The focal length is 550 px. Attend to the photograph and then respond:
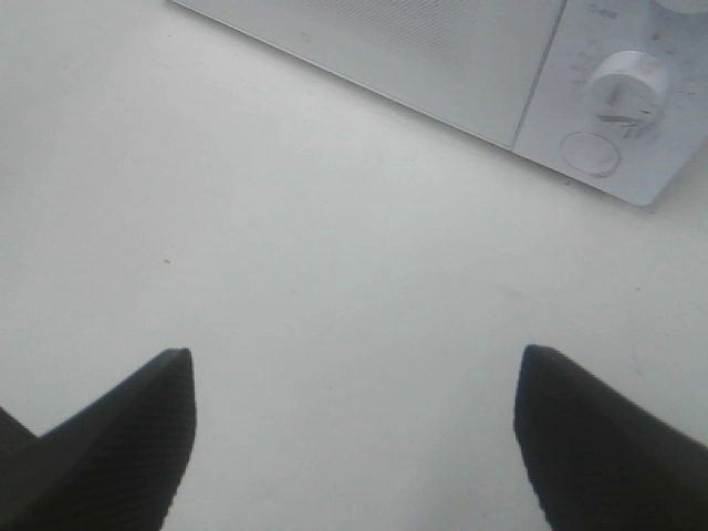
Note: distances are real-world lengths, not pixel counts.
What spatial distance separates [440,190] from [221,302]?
0.174m

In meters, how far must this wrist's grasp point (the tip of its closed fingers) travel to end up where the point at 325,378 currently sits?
0.228

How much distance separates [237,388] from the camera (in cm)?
34.4

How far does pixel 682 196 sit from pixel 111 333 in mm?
398

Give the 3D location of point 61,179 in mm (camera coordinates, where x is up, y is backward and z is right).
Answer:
(50, -435, -228)

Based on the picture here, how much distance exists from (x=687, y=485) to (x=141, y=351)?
1.134 ft

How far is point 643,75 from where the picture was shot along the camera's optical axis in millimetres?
272

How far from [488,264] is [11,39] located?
0.482 metres

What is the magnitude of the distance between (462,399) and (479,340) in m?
0.039

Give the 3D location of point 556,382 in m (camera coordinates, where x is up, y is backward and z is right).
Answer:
(-0.025, -0.100, 0.036)

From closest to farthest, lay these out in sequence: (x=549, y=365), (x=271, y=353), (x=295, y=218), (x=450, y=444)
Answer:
(x=549, y=365) → (x=450, y=444) → (x=271, y=353) → (x=295, y=218)

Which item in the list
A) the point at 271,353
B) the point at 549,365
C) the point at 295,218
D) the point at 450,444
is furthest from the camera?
the point at 295,218

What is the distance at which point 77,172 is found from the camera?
438mm

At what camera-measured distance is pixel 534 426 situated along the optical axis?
0.362 ft

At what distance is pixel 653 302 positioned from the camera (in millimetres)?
351

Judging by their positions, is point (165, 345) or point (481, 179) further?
point (481, 179)

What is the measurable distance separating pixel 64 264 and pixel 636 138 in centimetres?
38.2

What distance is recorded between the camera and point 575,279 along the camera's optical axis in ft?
1.188

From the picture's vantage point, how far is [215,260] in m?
0.389

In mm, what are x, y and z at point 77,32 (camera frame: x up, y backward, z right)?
(196, -518, -256)

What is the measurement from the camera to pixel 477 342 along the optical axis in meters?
0.347

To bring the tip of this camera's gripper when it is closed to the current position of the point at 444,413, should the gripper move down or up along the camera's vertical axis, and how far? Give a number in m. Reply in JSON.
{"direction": "down", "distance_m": 0.069}

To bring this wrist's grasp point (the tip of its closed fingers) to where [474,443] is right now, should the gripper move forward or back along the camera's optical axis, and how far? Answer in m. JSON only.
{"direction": "forward", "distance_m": 0.199}

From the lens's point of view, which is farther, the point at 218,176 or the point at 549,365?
the point at 218,176

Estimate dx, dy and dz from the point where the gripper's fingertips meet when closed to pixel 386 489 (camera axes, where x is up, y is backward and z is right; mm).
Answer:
(-106, -190, 18)

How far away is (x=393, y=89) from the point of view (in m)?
0.405
